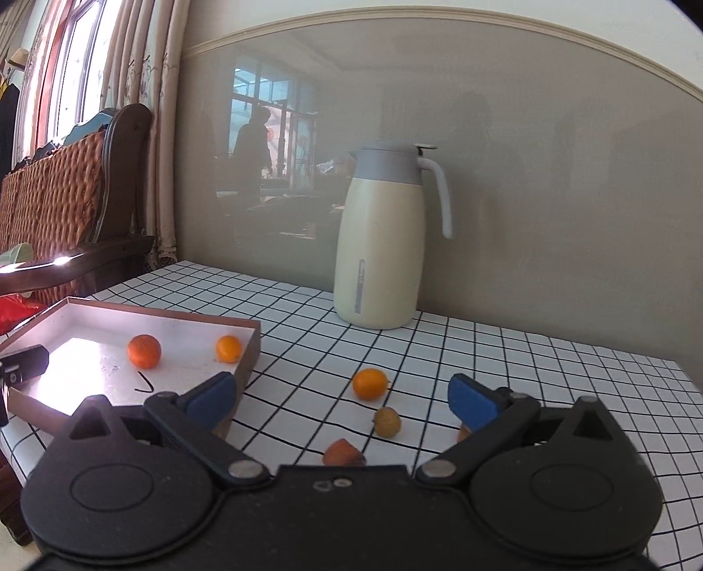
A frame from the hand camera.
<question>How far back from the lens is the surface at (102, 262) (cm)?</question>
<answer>56.9 cm</answer>
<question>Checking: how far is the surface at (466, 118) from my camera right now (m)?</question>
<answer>0.467 m</answer>
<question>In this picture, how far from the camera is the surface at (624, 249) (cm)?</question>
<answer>42.1 cm</answer>
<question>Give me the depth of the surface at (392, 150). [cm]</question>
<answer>41.1 cm</answer>
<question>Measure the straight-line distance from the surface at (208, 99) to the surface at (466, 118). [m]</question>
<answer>0.578 m</answer>
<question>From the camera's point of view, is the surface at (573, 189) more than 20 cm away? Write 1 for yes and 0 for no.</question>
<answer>1</answer>
